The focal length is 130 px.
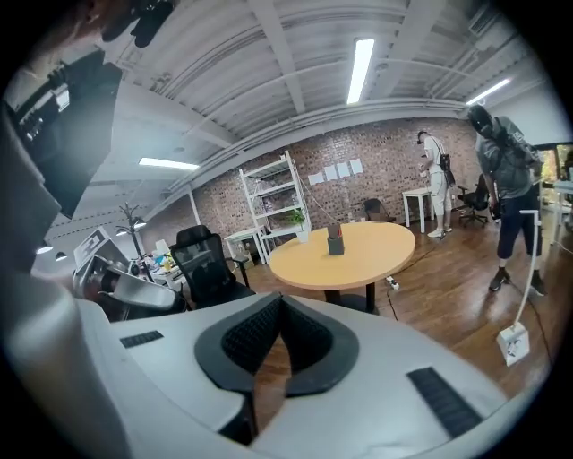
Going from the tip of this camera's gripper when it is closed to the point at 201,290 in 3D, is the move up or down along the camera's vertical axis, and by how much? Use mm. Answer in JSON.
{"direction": "down", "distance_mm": 526}

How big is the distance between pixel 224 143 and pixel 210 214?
194.3 centimetres

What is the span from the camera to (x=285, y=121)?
6.865 feet

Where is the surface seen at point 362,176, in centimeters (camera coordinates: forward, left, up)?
(241.5, -157.1, 102.8)

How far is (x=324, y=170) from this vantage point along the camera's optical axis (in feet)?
8.47

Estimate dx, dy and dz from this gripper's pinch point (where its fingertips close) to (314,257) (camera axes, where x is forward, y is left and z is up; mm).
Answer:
(670, -187, -127)

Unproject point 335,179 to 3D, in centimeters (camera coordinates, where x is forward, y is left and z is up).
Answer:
(256.4, -103.7, 96.2)

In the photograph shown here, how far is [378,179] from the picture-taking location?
2.34 meters

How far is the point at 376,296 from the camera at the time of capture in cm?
109.3

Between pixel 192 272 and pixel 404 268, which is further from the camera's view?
pixel 404 268

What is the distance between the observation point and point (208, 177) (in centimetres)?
323.8

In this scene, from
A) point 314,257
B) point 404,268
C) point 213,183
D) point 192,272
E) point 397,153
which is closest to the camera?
point 314,257

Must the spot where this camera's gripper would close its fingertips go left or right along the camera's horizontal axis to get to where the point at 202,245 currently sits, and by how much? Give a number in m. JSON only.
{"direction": "left", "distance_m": 0.794}

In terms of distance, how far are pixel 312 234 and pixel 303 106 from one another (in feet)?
7.12

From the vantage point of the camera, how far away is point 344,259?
0.64 metres

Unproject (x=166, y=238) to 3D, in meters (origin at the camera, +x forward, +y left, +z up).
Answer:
(4.199, 4.446, -0.444)

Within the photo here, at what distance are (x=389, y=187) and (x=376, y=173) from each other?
0.41 meters

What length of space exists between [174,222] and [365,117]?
6.11m

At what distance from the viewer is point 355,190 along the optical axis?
8.213 feet

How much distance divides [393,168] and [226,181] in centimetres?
383.2

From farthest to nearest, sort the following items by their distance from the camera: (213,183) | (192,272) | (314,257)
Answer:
(213,183) > (192,272) > (314,257)

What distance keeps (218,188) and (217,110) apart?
211.4cm

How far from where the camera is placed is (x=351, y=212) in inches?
102.85

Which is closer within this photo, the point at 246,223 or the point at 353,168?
the point at 353,168

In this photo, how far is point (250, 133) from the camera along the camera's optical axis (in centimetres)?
271.4

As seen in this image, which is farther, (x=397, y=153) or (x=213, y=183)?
(x=213, y=183)

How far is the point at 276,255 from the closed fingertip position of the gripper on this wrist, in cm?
92.9
